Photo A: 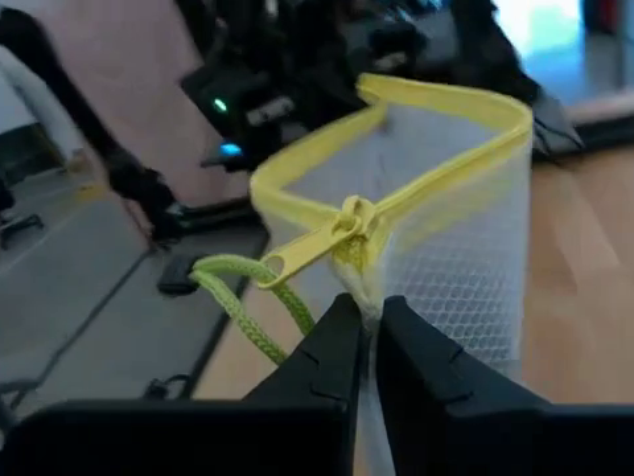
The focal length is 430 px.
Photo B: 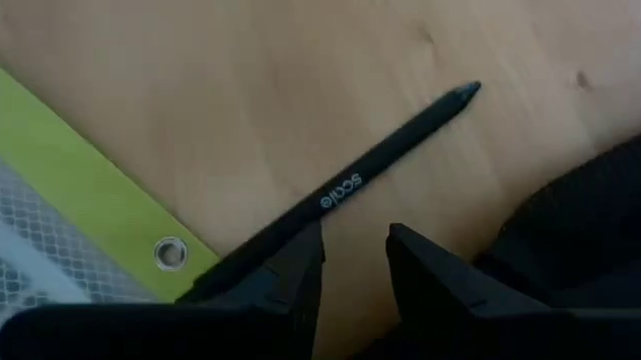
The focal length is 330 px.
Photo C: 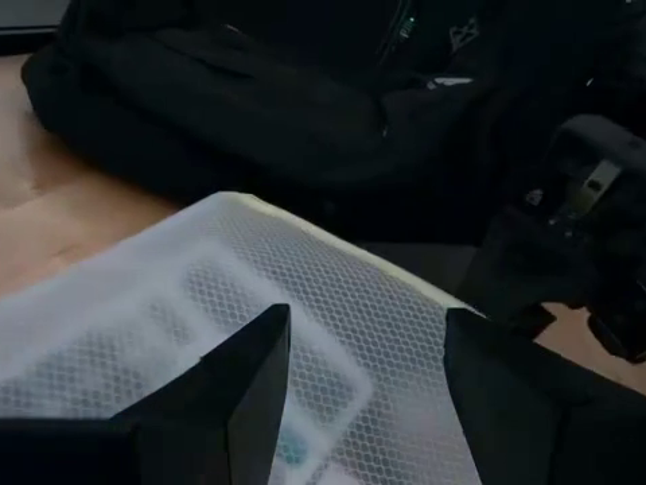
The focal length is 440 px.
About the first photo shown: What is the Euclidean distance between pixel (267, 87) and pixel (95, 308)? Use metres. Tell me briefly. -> The Euclidean distance from pixel (267, 87) to pixel (95, 308) measures 2.51 meters.
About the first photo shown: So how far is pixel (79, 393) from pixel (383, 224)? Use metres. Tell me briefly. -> A string stretched from pixel (79, 393) to pixel (383, 224) would measure 2.18 meters.
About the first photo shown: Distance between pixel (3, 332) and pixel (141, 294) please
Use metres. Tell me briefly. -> A string stretched from pixel (3, 332) to pixel (141, 294) would measure 0.94 meters.
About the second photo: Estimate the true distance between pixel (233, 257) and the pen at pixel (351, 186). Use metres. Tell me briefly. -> Taking depth into account, pixel (233, 257) and the pen at pixel (351, 186) are 0.05 meters apart.
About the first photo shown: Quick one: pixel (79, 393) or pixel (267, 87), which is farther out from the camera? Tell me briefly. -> Between pixel (267, 87) and pixel (79, 393), the object deeper in the scene is pixel (79, 393).
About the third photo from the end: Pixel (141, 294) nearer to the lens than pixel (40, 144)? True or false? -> true
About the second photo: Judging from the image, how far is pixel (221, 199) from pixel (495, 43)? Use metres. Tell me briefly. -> The straight-line distance between pixel (221, 199) and pixel (495, 43) is 0.14 meters.
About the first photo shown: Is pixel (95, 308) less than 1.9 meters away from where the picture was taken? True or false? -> false
